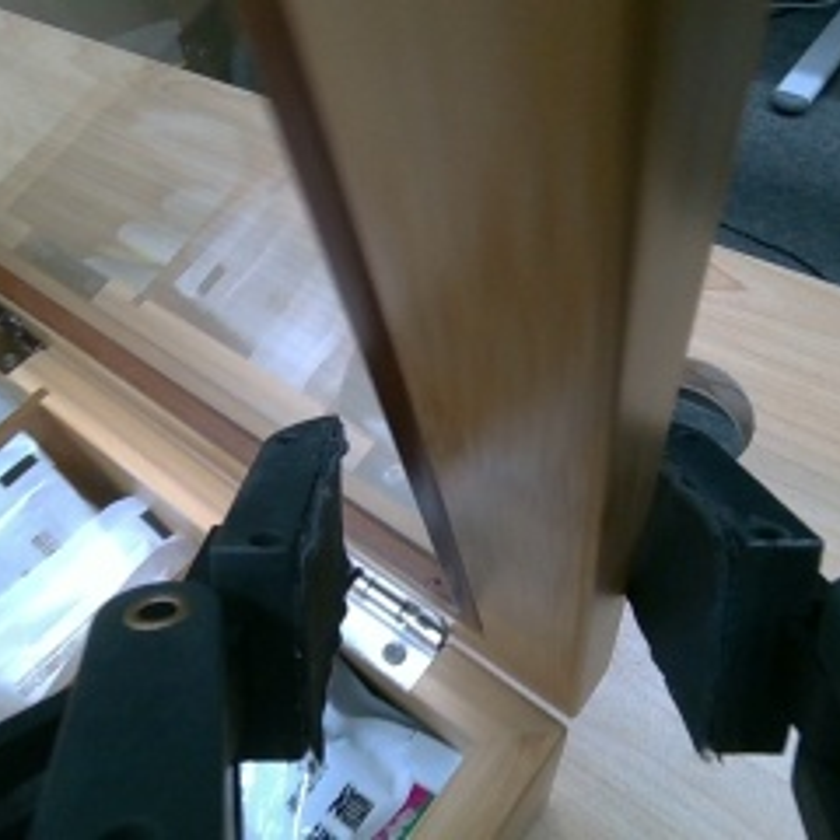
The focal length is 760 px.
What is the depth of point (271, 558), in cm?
7.0
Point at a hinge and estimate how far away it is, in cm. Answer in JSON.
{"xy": [397, 631], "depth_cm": 15.0}
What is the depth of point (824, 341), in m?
0.27
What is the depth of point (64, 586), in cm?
19.1
